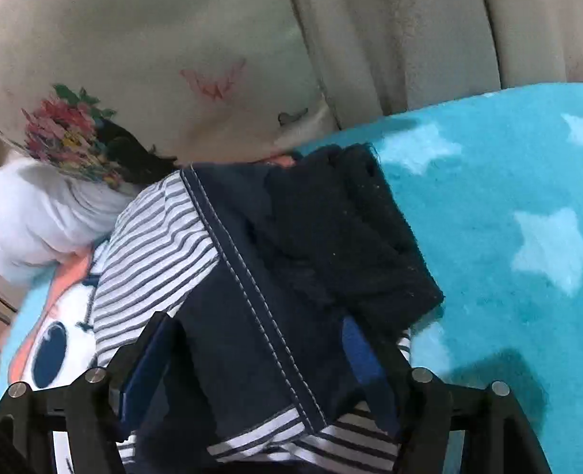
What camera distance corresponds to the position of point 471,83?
19.3cm

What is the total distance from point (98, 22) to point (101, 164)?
0.13m

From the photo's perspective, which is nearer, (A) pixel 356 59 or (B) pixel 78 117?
(B) pixel 78 117

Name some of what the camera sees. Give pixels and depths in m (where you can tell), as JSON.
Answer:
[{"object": "turquoise cartoon blanket", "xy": [525, 196]}, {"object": "pants", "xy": [263, 273], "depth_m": 0.117}]

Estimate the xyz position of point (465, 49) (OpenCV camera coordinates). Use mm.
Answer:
(145, -148, 170)

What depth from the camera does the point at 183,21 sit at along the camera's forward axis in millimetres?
124

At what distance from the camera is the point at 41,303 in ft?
1.06

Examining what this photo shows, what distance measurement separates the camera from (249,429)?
0.09m

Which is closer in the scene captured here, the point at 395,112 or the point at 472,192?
the point at 472,192

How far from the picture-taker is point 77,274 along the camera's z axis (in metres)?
0.31

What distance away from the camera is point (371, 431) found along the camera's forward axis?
8.7 cm

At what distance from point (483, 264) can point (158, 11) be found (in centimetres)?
21.2

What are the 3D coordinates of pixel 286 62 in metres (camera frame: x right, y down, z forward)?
(0.000, -0.119, 0.175)

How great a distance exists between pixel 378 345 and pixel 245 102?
17.5cm

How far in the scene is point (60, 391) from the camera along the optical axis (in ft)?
0.19

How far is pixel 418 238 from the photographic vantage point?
144 millimetres

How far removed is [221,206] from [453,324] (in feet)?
0.39

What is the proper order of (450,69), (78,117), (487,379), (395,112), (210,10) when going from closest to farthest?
(487,379) < (210,10) < (78,117) < (450,69) < (395,112)
